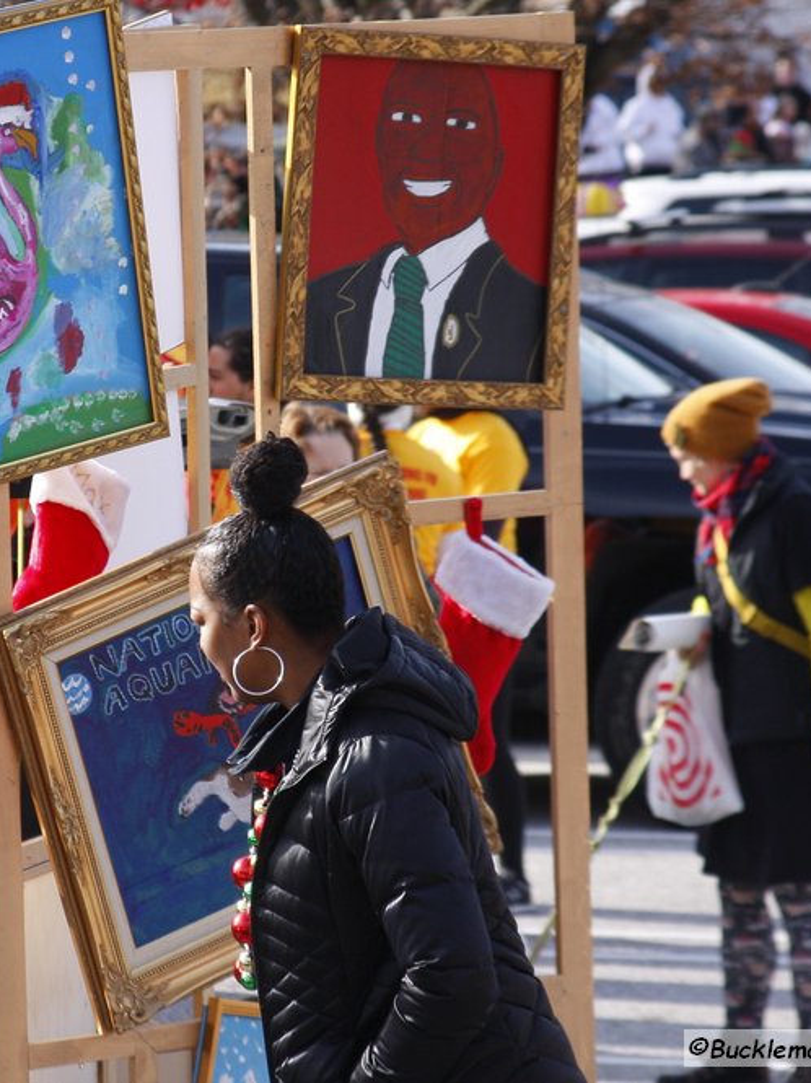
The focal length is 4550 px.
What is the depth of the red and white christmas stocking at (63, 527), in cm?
896.9
